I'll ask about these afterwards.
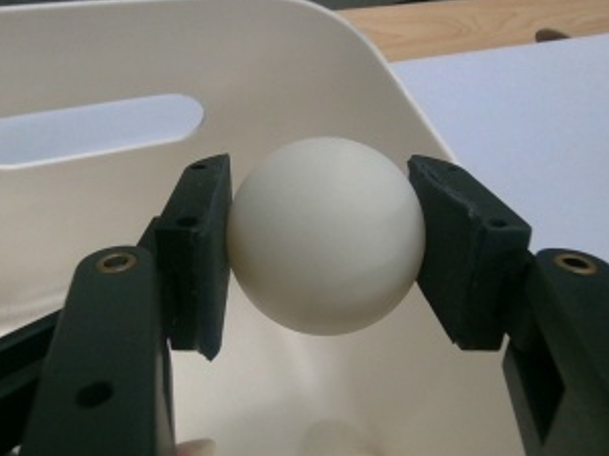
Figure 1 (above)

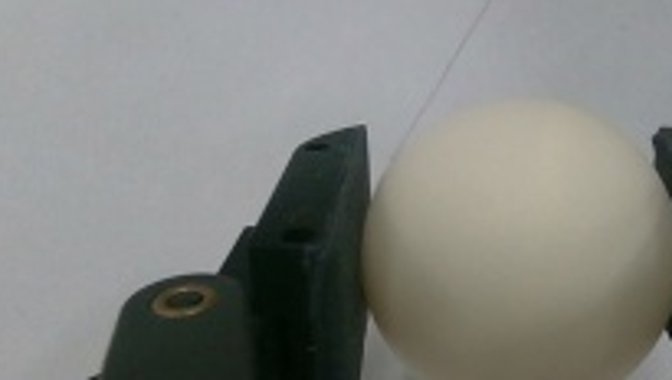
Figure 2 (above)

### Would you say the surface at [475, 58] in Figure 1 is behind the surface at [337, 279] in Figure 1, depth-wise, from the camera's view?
yes

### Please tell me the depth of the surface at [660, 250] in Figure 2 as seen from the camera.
I'd say 70 millimeters.

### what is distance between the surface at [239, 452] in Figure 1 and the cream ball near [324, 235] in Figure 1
162 millimeters or so.

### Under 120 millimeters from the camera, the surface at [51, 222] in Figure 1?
no

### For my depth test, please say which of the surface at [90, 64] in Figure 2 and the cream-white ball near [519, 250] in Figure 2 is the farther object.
My answer is the surface at [90, 64] in Figure 2.

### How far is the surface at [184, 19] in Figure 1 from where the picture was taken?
It's 141 millimeters away.

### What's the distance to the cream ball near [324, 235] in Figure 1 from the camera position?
Roughly 89 millimeters from the viewpoint.

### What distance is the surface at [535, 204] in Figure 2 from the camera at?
The surface at [535, 204] in Figure 2 sits about 67 millimeters away.

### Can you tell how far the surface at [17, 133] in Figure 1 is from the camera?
It's roughly 271 millimeters from the lens.

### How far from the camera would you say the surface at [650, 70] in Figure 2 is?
The surface at [650, 70] in Figure 2 sits about 173 millimeters away.

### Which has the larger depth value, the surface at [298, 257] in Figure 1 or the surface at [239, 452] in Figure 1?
That's the surface at [239, 452] in Figure 1.

